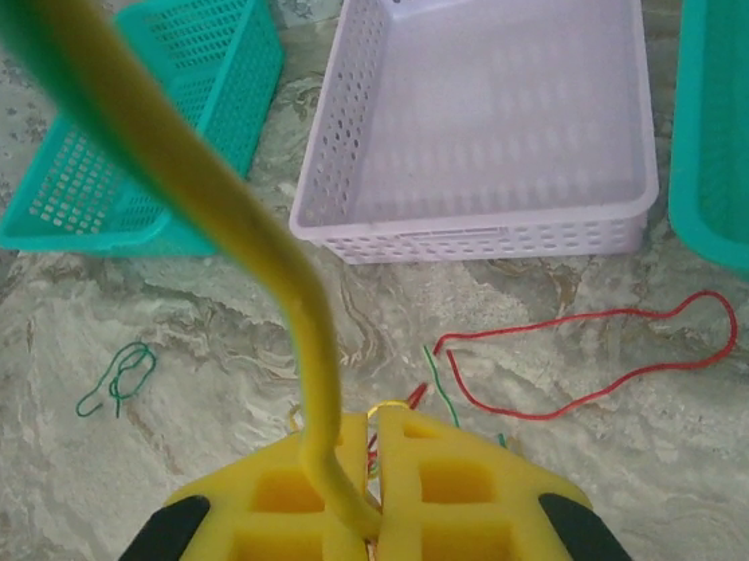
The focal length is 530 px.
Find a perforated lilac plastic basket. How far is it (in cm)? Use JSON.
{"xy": [482, 130], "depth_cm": 46.8}
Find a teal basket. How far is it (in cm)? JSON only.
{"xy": [206, 36], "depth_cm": 67.1}
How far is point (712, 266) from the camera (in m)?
0.341
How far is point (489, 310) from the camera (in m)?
0.394
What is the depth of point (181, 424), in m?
0.467
